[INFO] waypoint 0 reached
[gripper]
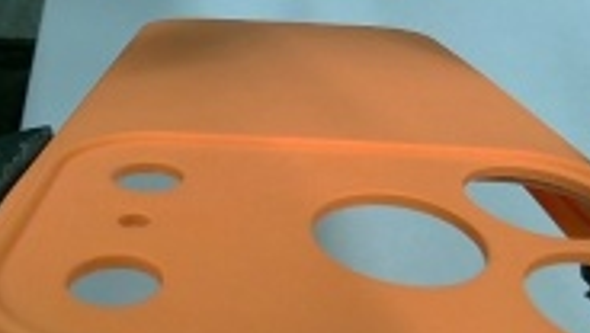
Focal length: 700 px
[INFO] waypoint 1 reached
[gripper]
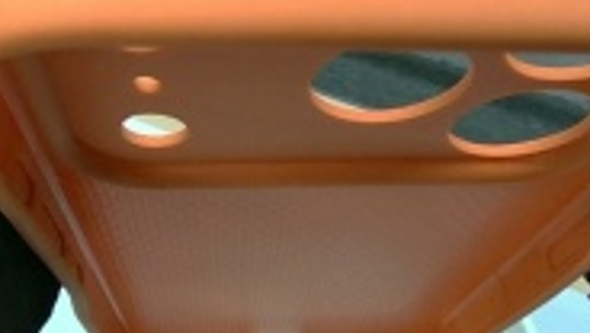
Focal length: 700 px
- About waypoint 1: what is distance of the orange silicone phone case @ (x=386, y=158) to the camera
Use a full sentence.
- Seen from the camera, the orange silicone phone case @ (x=386, y=158) lies at a depth of 7.8 centimeters.
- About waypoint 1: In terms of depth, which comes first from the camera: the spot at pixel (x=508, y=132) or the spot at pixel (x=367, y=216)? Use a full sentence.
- Out of the spot at pixel (x=508, y=132) and the spot at pixel (x=367, y=216), closest to the camera is the spot at pixel (x=367, y=216).
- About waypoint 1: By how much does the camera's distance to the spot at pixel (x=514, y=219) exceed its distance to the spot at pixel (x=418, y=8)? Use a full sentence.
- From the camera, the spot at pixel (x=514, y=219) is more distant than the spot at pixel (x=418, y=8) by 4.5 centimeters.
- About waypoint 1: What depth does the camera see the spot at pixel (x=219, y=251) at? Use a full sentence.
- The range from the camera to the spot at pixel (x=219, y=251) is 9.6 centimeters.
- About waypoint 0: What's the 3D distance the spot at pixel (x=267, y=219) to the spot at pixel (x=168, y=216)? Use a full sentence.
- A string stretched from the spot at pixel (x=267, y=219) to the spot at pixel (x=168, y=216) would measure 1.0 centimeters.
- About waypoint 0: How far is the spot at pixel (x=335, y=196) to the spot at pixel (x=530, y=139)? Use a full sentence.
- The vector from the spot at pixel (x=335, y=196) to the spot at pixel (x=530, y=139) has a length of 3.0 centimeters.
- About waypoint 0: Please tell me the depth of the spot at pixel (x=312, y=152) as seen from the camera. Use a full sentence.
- Looking through the camera, the spot at pixel (x=312, y=152) is about 8.5 centimeters away.
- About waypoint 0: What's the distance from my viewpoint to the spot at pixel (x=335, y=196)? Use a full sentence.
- From where the picture was taken, the spot at pixel (x=335, y=196) is about 7.6 centimeters away.
